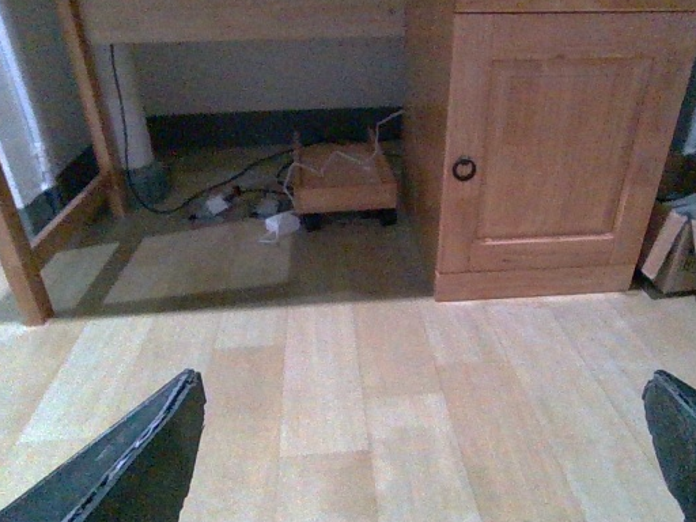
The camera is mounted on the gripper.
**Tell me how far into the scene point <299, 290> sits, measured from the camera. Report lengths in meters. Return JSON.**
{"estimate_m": 1.144}

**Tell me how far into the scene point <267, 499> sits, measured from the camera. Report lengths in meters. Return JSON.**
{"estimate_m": 0.706}

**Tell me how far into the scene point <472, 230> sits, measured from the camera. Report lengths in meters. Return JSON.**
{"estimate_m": 0.975}

